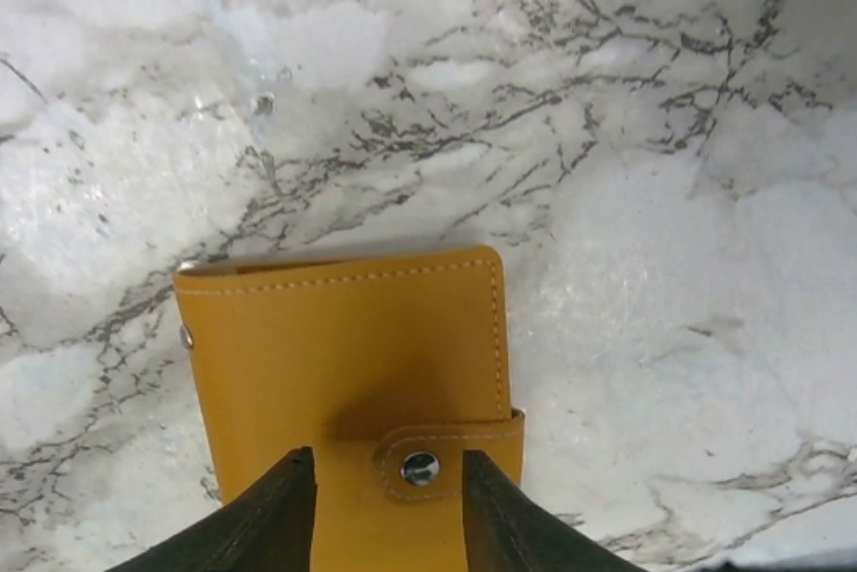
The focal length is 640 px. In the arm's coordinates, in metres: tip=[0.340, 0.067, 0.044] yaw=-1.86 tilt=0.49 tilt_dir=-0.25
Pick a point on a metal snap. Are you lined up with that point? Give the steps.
Metal snap: at (419, 468)
Where the gripper would land: (391, 436)
Error right in the image ≈ 0.007 m
Error up in the image ≈ -0.009 m
Image right, in the arm's axes = (cos(yaw), sin(yaw)) = (cos(-1.86), sin(-1.86)) = (-0.285, -0.958)
Image up, in the arm's axes = (-sin(yaw), cos(yaw)) = (0.958, -0.285)
Move = error right × image right + error up × image up = 0.007 × (-0.285, -0.958) + (-0.009) × (0.958, -0.285) = (-0.011, -0.004) m
New position = tip + move = (0.340, 0.067) + (-0.011, -0.004) = (0.329, 0.063) m
Distance to move = √((-0.011)² + (-0.004)²) = 0.012 m
Lined up (within 0.02 m)? 0.012 < 0.02, so yes
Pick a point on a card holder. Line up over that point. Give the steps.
Card holder: at (362, 360)
Where the gripper would land: (391, 436)
Error right in the image ≈ -0.006 m
Error up in the image ≈ 0.020 m
Image right, in the arm's axes = (cos(yaw), sin(yaw)) = (cos(-1.86), sin(-1.86)) = (-0.285, -0.958)
Image up, in the arm's axes = (-sin(yaw), cos(yaw)) = (0.958, -0.285)
Move = error right × image right + error up × image up = -0.006 × (-0.285, -0.958) + 0.020 × (0.958, -0.285) = (0.021, 0.000) m
New position = tip + move = (0.340, 0.067) + (0.021, 0.000) = (0.361, 0.067) m
Distance to move = √(0.021² + 0.000²) = 0.021 m
Lined up to begin with (within 0.02 m)? 0.021 ≥ 0.02, so no
